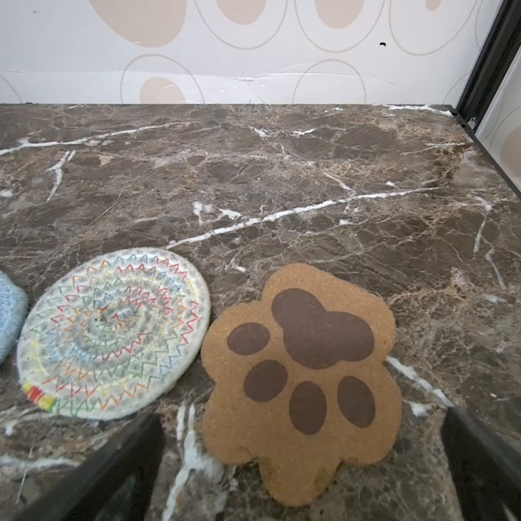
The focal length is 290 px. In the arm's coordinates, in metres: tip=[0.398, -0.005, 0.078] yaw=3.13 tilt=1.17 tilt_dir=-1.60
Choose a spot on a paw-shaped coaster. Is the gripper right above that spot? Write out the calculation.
Paw-shaped coaster: pixel (305, 404)
Going straight down, the gripper lands at: (294, 458)
Gap right in the image ≈ 0.006 m
Gap up in the image ≈ 0.023 m
Image right, in the arm's axes = (cos(yaw), sin(yaw)) = (cos(3.13), sin(3.13)) = (-1.000, 0.012)
Image up, in the arm's axes = (-sin(yaw), cos(yaw)) = (-0.012, -1.000)
Move = gap right · image right + gap up · image up = 0.006 · (-1.000, 0.012) + 0.023 · (-0.012, -1.000) = (-0.006, -0.023) m
Goal = tip + move = (0.398, -0.005) + (-0.006, -0.023) = (0.392, -0.028) m
Distance to move = √((-0.006)² + (-0.023)²) = 0.024 m
Lined up (within 0.02 m)? 0.024 ≥ 0.02, so no
